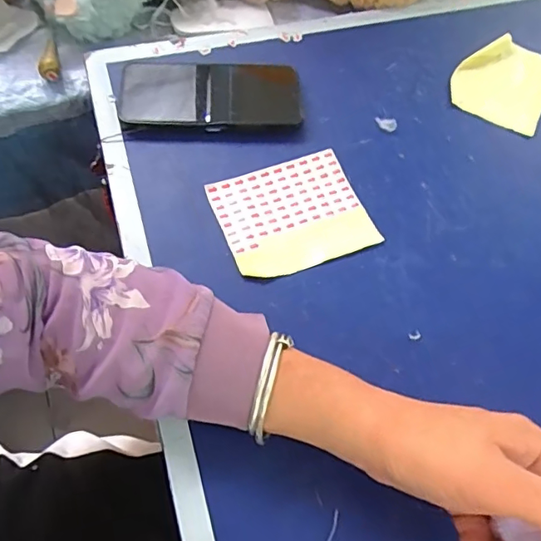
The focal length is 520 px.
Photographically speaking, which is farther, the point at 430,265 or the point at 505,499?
the point at 430,265

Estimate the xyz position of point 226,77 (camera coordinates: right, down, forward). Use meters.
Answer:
(-0.042, -0.185, 0.485)

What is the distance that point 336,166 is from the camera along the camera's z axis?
17.97 inches

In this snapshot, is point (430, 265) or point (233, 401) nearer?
point (233, 401)

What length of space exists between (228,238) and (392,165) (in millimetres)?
165

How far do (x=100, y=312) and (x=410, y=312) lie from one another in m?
0.228

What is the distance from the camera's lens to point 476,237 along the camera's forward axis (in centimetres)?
44.5

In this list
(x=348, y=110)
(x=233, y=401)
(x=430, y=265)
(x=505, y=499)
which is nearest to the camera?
(x=505, y=499)

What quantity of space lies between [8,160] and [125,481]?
13.34 inches

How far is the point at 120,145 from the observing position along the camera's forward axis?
442 millimetres

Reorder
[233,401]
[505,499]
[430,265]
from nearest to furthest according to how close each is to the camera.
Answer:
[505,499] < [233,401] < [430,265]

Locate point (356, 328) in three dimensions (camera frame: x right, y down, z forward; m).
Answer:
(0.064, 0.043, 0.389)

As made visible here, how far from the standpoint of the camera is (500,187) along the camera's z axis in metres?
0.474

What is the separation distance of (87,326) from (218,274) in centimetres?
11.6

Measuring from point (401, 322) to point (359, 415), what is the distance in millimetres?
126

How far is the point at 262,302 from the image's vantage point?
1.289 ft

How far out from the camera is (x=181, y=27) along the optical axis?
542 millimetres

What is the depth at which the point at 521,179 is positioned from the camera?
480 millimetres

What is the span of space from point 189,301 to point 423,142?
0.287 m

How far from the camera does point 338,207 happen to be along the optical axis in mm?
444

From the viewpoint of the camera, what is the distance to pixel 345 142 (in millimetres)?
467

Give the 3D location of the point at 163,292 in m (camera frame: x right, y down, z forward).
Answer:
(-0.067, 0.013, 0.322)

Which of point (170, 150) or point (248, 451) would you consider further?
point (170, 150)
